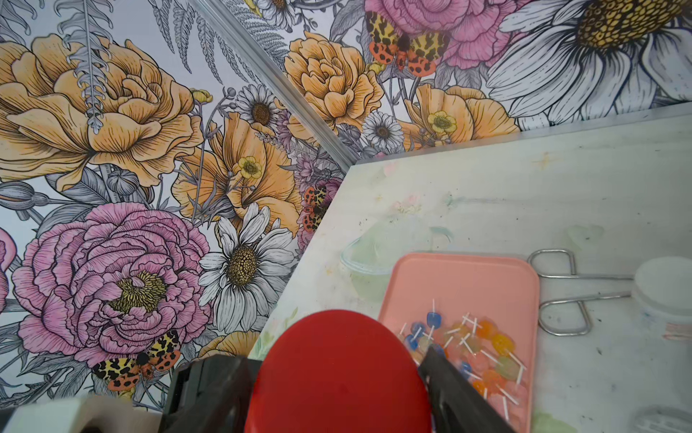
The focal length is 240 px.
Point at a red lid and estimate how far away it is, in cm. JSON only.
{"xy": [337, 379], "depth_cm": 8.1}
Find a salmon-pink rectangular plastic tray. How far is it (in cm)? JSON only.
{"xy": [491, 287], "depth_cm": 34.6}
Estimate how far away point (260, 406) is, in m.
0.07
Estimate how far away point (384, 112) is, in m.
0.61
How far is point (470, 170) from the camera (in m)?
0.48
